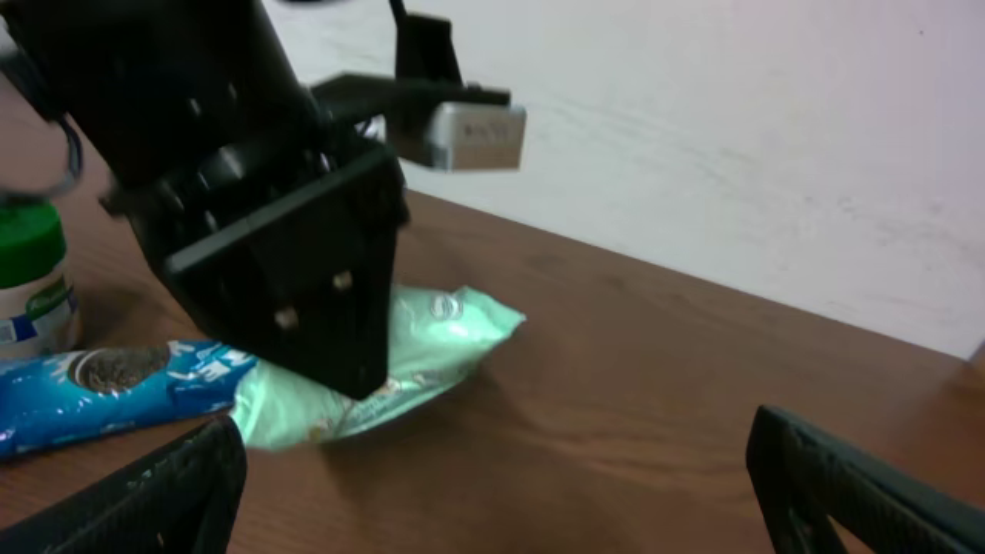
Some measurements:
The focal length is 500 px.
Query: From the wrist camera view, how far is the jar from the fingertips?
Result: 0.28 meters
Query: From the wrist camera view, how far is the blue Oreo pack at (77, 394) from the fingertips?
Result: 0.25 meters
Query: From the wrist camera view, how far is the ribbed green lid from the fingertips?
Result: 0.28 meters
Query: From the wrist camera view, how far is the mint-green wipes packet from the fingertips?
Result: 0.11 meters
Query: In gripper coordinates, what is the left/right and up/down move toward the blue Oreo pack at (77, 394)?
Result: left by 0.20 meters, down by 0.08 meters
